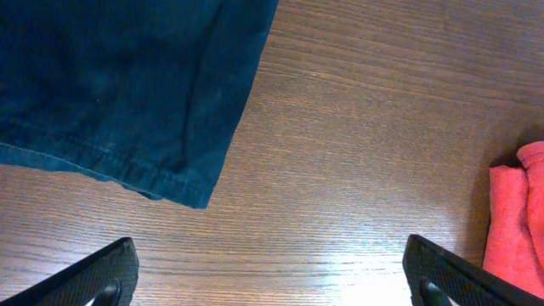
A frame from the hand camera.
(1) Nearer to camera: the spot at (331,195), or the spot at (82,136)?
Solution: the spot at (82,136)
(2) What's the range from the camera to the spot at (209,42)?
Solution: ~13.3 centimeters
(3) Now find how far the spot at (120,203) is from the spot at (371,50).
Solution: ~22.1 centimeters
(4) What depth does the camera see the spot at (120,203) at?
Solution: ~20.3 centimeters
